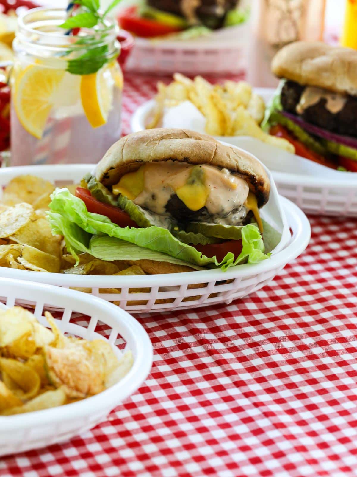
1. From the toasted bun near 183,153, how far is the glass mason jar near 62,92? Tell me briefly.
My estimate is 0.185 meters.
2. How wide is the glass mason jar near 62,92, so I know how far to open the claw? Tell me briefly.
About 0.089 meters across.
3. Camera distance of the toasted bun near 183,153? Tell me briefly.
I'd say 0.669 meters.
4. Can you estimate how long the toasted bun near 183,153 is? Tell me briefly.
Best guess, 0.106 meters.
